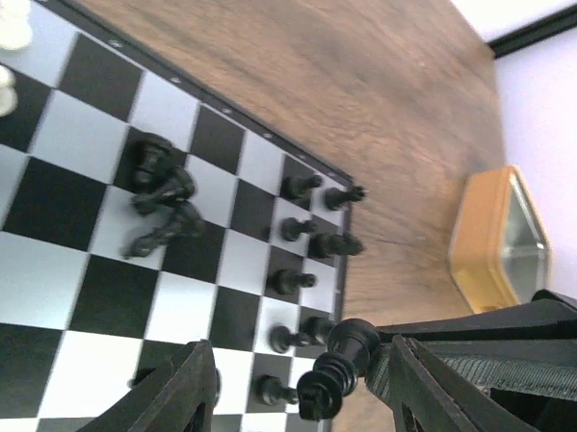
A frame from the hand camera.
Prompt: How far the fingers are from the board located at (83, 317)? Measure in m. Return JSON.
Response: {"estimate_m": 0.107}

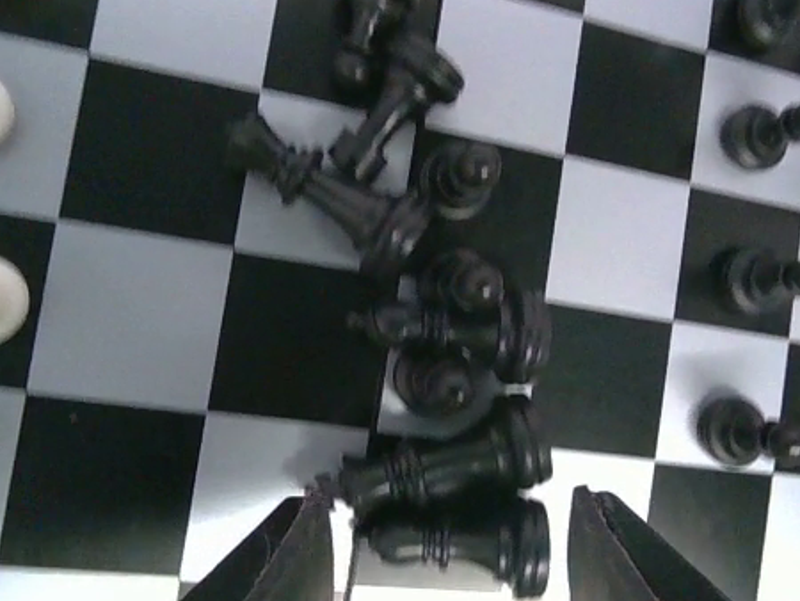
Prompt: How far the fingers are from the board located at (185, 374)? Measure in m. Return JSON.
Response: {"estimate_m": 0.065}

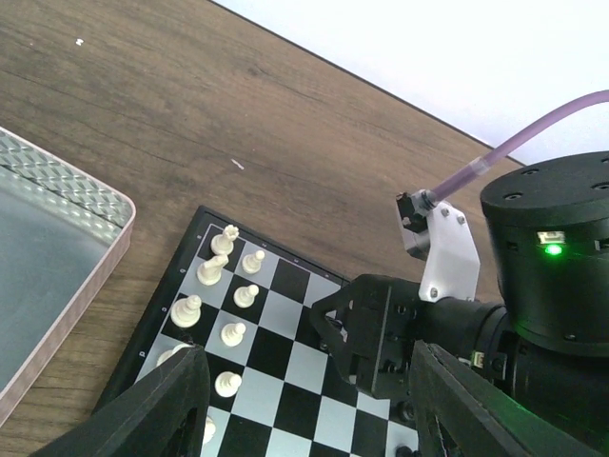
Prompt: How far the fingers are from the board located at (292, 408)? Measure in m. Return JSON.
Response: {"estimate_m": 0.196}

